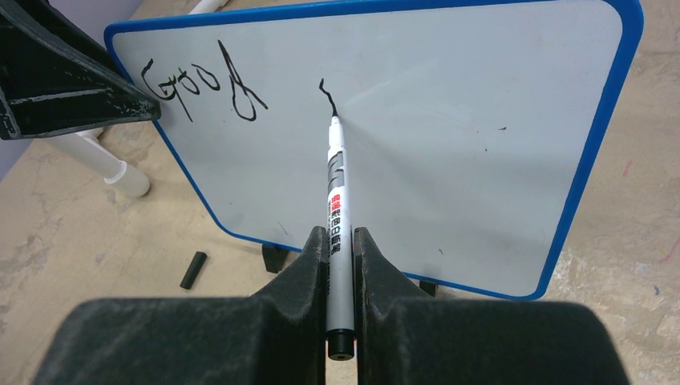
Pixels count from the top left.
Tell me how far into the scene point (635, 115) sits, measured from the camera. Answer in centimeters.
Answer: Estimated at 31.0 centimeters.
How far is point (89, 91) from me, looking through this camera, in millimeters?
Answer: Estimated at 216 millimeters.
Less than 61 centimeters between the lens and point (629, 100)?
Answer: yes
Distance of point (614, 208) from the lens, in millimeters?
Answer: I'd say 282 millimeters.
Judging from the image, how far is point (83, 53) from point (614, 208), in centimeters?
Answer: Close to 41.4 centimeters.
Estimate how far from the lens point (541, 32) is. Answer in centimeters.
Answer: Maybe 13.0 centimeters.
